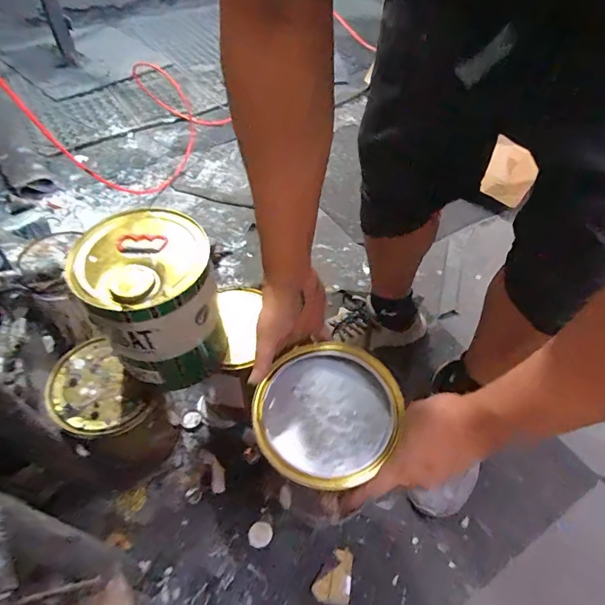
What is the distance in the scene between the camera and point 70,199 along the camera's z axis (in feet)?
3.884

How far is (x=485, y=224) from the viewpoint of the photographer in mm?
1084

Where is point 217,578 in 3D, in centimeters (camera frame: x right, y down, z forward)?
(-13.1, 42.5, 64.8)

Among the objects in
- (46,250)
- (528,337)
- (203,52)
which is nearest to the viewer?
(528,337)

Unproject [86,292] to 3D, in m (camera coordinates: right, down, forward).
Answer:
(-0.243, -0.011, 0.474)

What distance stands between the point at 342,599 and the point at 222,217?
2.933 ft

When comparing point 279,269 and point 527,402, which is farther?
point 279,269

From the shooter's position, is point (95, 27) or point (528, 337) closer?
point (528, 337)

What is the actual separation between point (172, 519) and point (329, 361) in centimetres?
42.9

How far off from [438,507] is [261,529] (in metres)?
0.293

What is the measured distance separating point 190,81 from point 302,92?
5.031ft

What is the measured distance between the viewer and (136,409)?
2.017 feet

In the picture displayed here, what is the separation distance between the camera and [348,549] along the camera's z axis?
672 millimetres

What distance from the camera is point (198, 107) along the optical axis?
1.497 m

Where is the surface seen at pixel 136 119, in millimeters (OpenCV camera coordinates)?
(-566, -627, 1441)

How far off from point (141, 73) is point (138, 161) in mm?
497

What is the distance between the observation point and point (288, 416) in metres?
0.467

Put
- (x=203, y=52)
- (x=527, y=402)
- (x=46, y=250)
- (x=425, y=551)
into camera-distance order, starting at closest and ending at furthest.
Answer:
(x=527, y=402) < (x=425, y=551) < (x=46, y=250) < (x=203, y=52)

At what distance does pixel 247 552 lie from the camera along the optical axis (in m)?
0.671

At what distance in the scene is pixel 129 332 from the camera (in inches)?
19.20

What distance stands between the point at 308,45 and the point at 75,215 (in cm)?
101.5

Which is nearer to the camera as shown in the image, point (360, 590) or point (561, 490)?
point (360, 590)

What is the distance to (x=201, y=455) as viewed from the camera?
771mm
